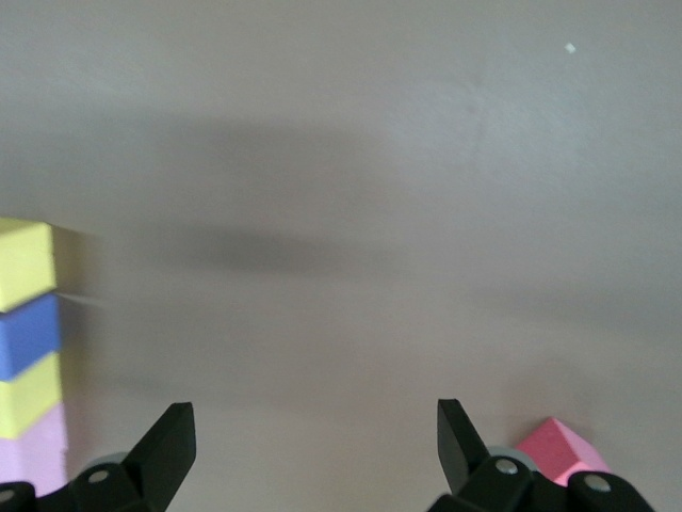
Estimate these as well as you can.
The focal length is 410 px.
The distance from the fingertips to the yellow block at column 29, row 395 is 36.9 centimetres.
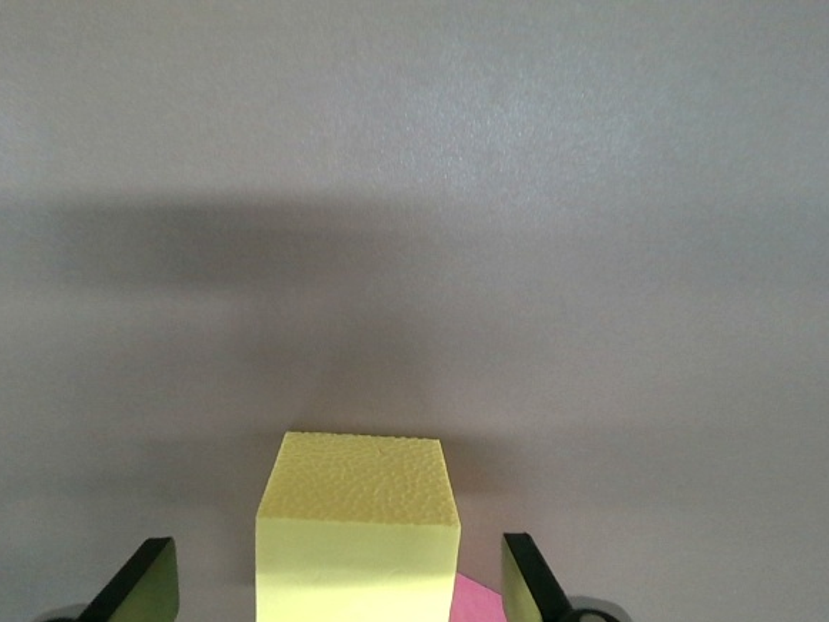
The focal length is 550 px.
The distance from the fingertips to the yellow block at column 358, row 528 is 0.8 centimetres.
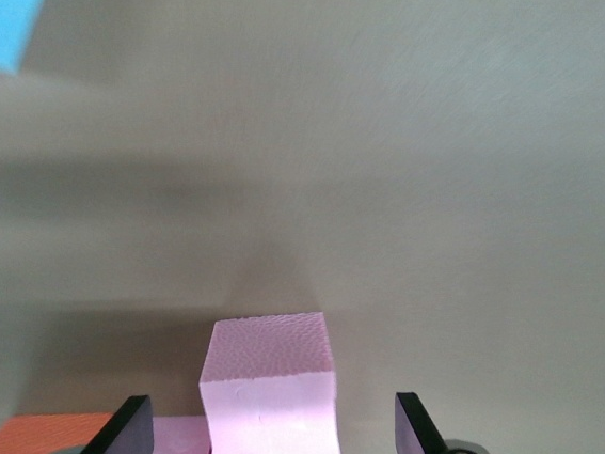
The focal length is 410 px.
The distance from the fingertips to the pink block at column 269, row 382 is 0.9 centimetres.
